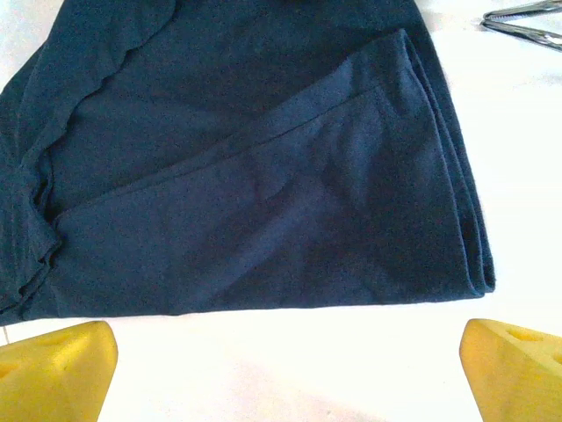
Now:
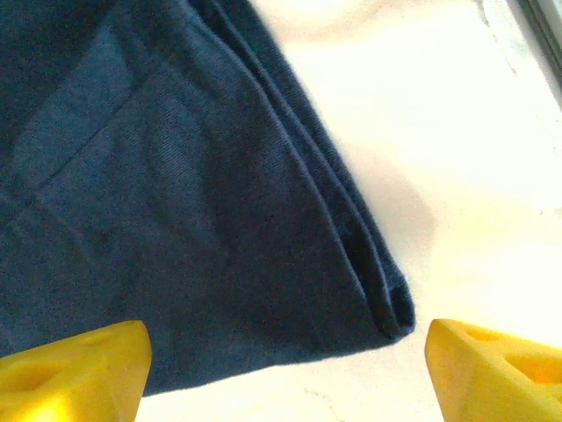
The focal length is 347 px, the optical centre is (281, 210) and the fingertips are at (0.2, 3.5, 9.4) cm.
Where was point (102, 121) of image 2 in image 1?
[323, 111]
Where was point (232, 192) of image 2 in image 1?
[389, 173]
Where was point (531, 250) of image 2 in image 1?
out of view
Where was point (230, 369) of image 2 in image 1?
[348, 299]
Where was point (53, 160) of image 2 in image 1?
[283, 127]
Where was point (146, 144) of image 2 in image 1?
[344, 131]
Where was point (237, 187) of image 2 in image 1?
[394, 170]
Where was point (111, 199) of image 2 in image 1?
[301, 161]
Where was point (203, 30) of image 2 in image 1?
[412, 74]
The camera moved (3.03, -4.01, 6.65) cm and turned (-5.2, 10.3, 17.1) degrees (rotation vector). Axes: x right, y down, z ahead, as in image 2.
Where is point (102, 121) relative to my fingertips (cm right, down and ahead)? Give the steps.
Same point in image 1: (323, 111)
Lens distortion: small
With the camera's turn undone = (323, 111) rotated by (5.2, -10.3, -17.1) degrees = (225, 77)
Disparity in x = 225 − 102 = 123 px
Pixels from centre = 225 − 281 = -56 px
Depth = (focal length × move right − pixels from centre × move ahead) ÷ disparity = (347 × 3.03 − (-56) × 6.65) ÷ 123 = (1051.41 − (-372.4)) ÷ 123 = 1423.81 ÷ 123 = 11.6 cm
Right of the camera = (x − centre x) × depth ÷ focal length = (102 − 281) × 11.6 ÷ 347 = -6.0 cm
Down from the camera = (y − centre y) × depth ÷ focal length = (121 − 210) × 11.6 ÷ 347 = -3.0 cm
From the fingertips = (right, down, depth) − fingertips = (-6.0, -3.0, 11.6) − (0.2, 3.5, 9.4) = (-6.2, -6.5, 2.2) cm
Between the fingers? no
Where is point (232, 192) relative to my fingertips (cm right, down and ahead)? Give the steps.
Same point in image 1: (389, 173)
Lens distortion: small
With the camera's turn undone = (389, 173) rotated by (5.2, -10.3, -17.1) degrees = (306, 122)
Disparity in x = 306 − 232 = 74 px
Pixels from centre = 306 − 281 = 25 px
Depth = (focal length × move right − pixels from centre × move ahead) ÷ disparity = (347 × 3.03 − 25 × 6.65) ÷ 74 = (1051.41 − 166.25) ÷ 74 = 885.16 ÷ 74 = 12.0 cm
Right of the camera = (x − centre x) × depth ÷ focal length = (232 − 281) × 12.0 ÷ 347 = -1.7 cm
Down from the camera = (y − centre y) × depth ÷ focal length = (192 − 210) × 12.0 ÷ 347 = -0.6 cm
From the fingertips = (right, down, depth) − fingertips = (-1.7, -0.6, 12.0) − (0.2, 3.5, 9.4) = (-1.9, -4.1, 2.6) cm
Between the fingers? no
